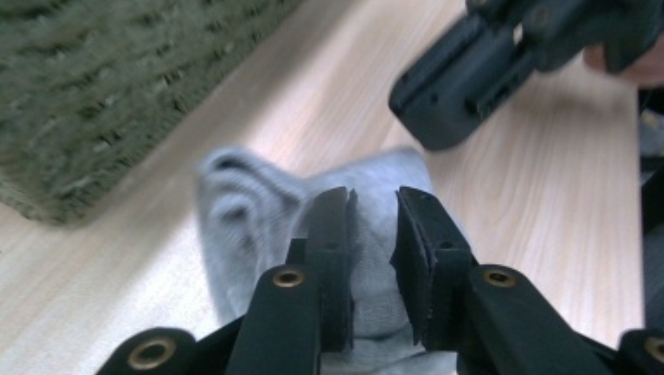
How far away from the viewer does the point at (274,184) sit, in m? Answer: 0.131 metres.
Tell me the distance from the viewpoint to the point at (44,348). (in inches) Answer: 4.1 inches.
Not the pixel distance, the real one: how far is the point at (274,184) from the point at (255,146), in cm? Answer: 2.9 centimetres.
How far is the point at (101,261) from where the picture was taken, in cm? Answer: 11.8 centimetres.
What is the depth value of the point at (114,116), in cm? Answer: 11.8 centimetres.
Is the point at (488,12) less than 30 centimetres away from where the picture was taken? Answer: Yes.
